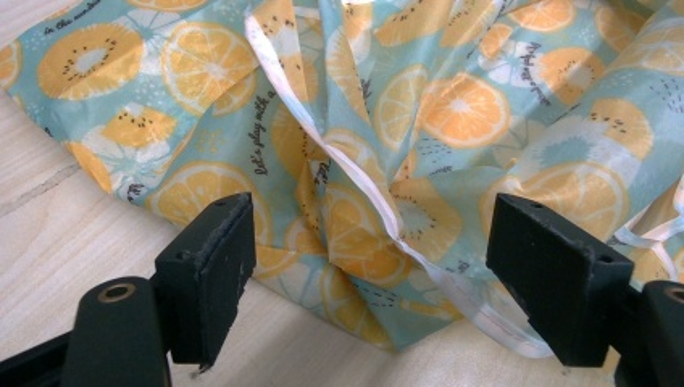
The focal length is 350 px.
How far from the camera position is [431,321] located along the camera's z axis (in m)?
0.135

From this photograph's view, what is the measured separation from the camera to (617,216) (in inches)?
4.96

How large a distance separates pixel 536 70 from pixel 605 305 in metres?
0.177

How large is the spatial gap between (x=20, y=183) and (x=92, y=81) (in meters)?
0.057

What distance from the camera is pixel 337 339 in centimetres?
14.3

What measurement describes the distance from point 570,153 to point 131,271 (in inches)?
7.12

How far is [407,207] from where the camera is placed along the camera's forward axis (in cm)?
14.9

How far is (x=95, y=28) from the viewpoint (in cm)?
16.8

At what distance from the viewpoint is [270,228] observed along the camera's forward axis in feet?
0.497

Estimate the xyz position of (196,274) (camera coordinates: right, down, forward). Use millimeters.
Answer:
(-27, 15, 64)

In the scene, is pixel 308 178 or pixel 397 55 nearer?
pixel 308 178

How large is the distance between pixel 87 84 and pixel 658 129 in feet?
0.764

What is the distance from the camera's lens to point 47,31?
16.9 cm

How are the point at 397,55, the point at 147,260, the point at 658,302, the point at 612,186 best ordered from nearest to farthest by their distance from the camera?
1. the point at 658,302
2. the point at 612,186
3. the point at 147,260
4. the point at 397,55

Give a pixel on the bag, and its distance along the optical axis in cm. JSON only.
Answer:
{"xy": [404, 145], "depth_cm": 15.6}

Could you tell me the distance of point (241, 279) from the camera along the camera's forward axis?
0.087 meters

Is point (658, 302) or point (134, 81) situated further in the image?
point (134, 81)

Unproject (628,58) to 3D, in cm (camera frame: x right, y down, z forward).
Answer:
(13.1, -6.2, 15.9)
